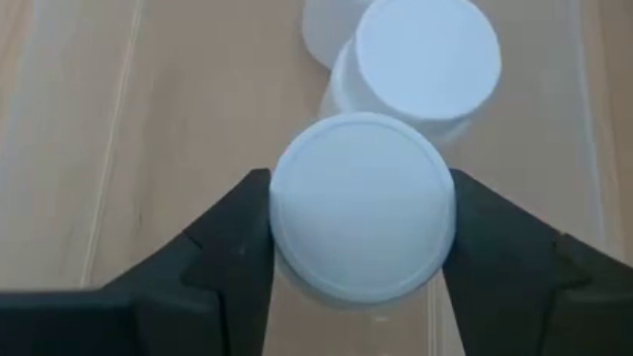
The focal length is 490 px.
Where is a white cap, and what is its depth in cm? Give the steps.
Pixel: (360, 184)
Opposite edges: (362, 114), (362, 304)
Span in pixels = 304 − 114 = 190 px
Real span ≈ 3.4 cm
Depth = focal length × real span / span in pixels = 490 × 3.4 / 190 = 8.8 cm
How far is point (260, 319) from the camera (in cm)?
9.2
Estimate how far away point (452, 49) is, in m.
0.112
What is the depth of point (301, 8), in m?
0.198
